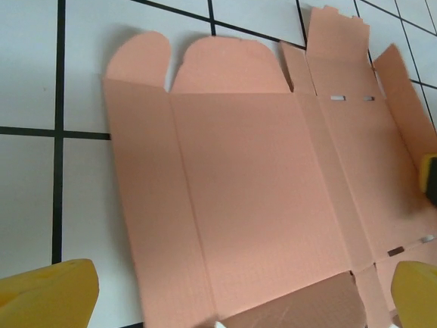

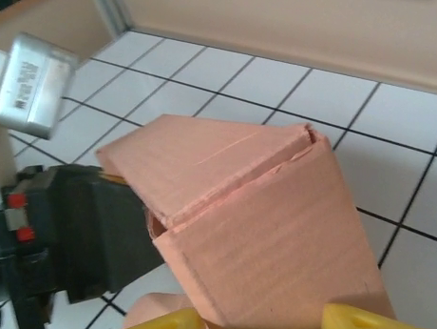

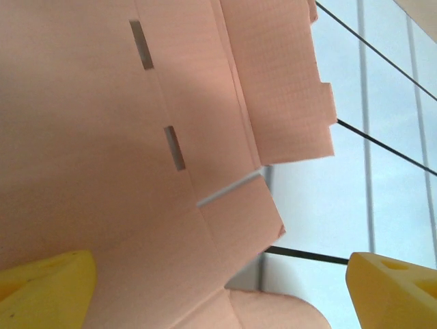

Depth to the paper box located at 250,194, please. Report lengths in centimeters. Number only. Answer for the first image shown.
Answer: 20.3
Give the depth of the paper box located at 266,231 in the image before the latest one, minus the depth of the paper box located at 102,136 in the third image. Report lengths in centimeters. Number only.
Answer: -2.4
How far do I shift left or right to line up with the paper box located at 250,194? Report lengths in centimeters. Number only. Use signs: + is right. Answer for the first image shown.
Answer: 0.4
